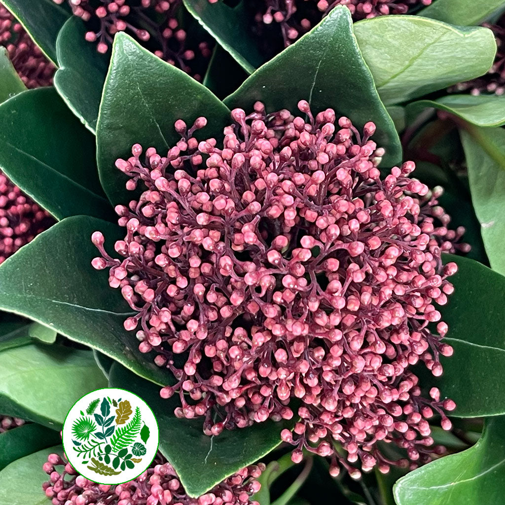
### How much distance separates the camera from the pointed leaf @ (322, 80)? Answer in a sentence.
The pointed leaf @ (322, 80) appears at a camera distance of 8 in.

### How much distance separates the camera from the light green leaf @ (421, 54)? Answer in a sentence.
The light green leaf @ (421, 54) appears at a camera distance of 8 in.

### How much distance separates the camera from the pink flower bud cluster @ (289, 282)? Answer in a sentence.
The pink flower bud cluster @ (289, 282) appears at a camera distance of 8 in.

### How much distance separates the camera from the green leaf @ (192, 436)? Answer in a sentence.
The green leaf @ (192, 436) appears at a camera distance of 8 in.

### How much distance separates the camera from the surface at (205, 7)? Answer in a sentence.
The surface at (205, 7) appears at a camera distance of 9 in.

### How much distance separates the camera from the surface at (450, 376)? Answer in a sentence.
The surface at (450, 376) appears at a camera distance of 9 in.

